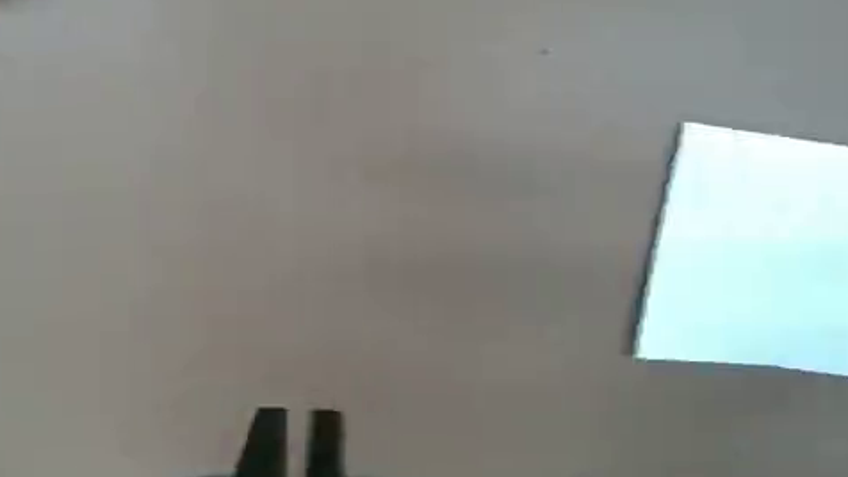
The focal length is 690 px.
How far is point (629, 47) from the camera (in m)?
0.57
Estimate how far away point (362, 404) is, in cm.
60.7
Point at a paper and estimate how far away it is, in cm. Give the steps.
Position in the image: (779, 255)
Opposite edges: (769, 365), (791, 140)
Size in the image = sqrt((791 - 769)**2 + (365 - 140)**2) = 226 px
Real size ~ 21.0 cm
Distance = focal length * real size / size in the image = 690 * 21.0 / 226 = 64.1 cm
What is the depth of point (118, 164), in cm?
54.3
